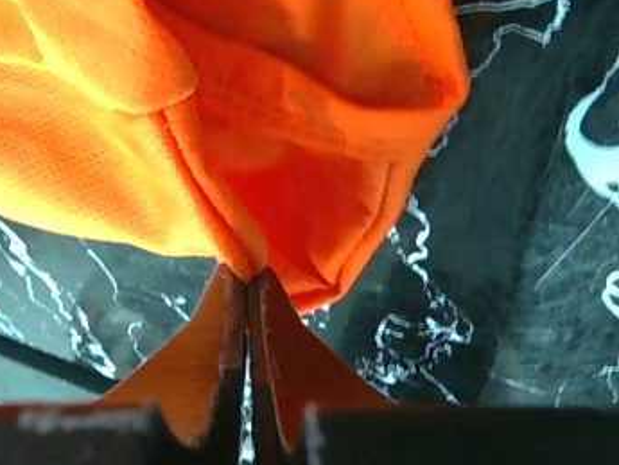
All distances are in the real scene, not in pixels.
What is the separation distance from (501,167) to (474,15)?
0.04m

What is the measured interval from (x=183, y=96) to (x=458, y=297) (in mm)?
95

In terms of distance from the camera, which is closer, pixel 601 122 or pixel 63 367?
pixel 601 122

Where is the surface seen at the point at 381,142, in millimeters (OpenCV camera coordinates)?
(13, -17, 133)

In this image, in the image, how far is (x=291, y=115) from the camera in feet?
0.44

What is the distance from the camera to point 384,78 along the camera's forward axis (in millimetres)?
125

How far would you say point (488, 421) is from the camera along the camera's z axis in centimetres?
3.5

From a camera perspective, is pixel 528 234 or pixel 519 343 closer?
pixel 528 234

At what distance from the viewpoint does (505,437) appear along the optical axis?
3.4 cm

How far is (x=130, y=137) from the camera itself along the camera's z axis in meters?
0.14

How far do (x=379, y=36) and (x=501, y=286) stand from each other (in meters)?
0.08

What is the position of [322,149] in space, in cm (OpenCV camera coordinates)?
(0.2, -1.6, 14.0)

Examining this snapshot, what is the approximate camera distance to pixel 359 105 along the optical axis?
0.13 meters

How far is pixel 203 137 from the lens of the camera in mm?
138

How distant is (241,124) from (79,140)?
1.51 inches

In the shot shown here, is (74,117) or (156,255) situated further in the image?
(156,255)

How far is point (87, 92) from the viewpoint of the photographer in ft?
0.42

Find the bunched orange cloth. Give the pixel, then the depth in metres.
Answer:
(284, 70), 0.129 metres
